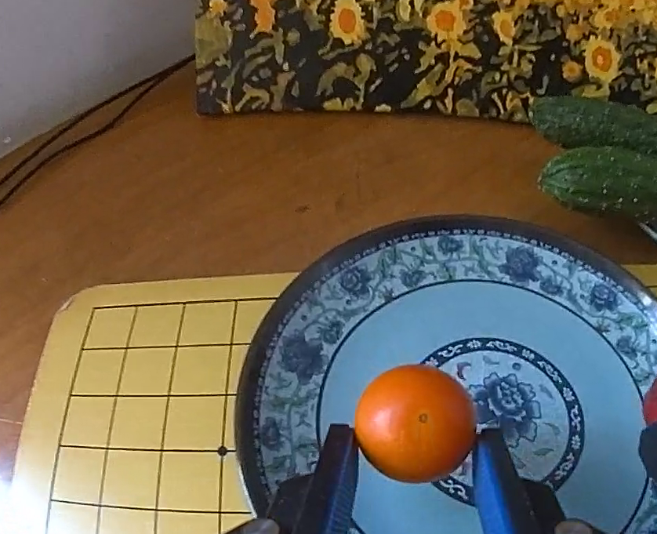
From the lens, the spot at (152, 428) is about 0.162 m away.
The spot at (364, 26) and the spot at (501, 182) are 0.133 m apart.
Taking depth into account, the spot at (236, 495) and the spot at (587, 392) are 0.132 m apart.
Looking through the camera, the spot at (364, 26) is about 0.279 m away.
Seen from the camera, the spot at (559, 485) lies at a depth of 0.133 m.
